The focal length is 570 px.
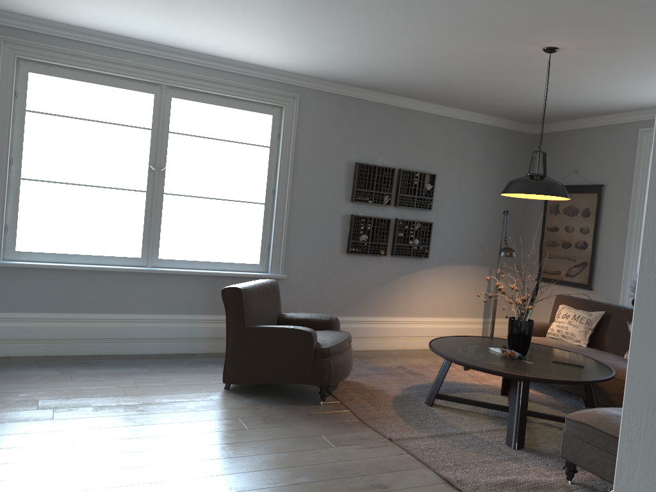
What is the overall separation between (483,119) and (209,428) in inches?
187

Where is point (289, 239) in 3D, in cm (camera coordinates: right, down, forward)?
(-39, -2, 569)

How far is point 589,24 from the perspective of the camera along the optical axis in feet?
11.8

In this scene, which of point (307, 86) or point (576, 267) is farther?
point (576, 267)

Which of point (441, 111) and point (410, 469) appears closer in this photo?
point (410, 469)

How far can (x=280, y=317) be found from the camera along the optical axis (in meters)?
4.85

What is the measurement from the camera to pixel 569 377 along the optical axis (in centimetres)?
368

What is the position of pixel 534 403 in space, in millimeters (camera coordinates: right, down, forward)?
(1702, 1326, 4679)

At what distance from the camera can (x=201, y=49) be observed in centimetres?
498

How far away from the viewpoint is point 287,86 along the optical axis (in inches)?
219

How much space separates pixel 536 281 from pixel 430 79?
297 cm

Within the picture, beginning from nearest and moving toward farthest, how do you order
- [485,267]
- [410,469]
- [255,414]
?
[410,469], [255,414], [485,267]

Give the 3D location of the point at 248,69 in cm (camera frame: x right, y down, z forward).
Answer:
(-75, -163, 535)

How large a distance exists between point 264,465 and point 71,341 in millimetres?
2587

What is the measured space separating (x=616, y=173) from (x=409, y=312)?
8.62ft

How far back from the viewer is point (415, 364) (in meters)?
5.68

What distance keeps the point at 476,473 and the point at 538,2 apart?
2.74 m

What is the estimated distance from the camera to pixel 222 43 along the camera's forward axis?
475cm

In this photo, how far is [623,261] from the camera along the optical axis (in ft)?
19.0

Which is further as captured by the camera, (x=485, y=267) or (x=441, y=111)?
(x=485, y=267)

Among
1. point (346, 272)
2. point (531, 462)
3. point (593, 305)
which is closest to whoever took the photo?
point (531, 462)

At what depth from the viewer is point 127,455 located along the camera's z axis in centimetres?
303

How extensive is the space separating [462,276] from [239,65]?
346cm
